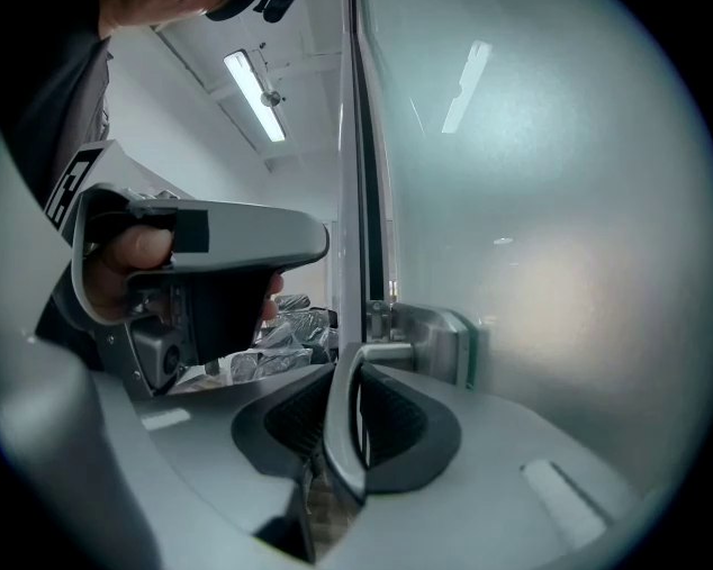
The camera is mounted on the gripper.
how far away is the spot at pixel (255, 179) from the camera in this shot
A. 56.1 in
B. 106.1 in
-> B. 106.1 in
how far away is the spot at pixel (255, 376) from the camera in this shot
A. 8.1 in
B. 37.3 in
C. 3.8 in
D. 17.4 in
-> B. 37.3 in
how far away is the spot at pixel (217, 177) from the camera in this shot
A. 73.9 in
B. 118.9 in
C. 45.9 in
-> A. 73.9 in
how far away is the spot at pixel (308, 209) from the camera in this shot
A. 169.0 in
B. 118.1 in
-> B. 118.1 in
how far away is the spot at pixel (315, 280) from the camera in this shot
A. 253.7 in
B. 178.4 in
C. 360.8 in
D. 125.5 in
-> D. 125.5 in
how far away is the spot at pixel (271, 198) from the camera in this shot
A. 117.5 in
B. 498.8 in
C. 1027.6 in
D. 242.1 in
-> A. 117.5 in
